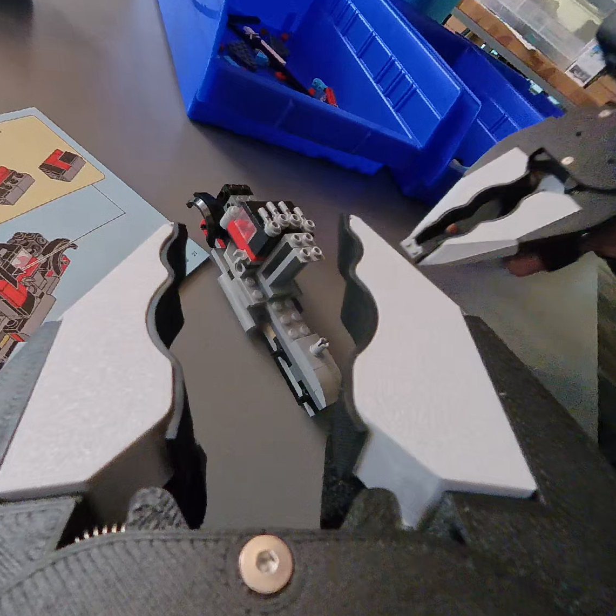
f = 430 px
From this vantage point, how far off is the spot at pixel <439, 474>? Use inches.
2.7 inches
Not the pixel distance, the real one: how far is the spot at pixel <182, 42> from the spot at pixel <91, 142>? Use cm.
13.8 centimetres
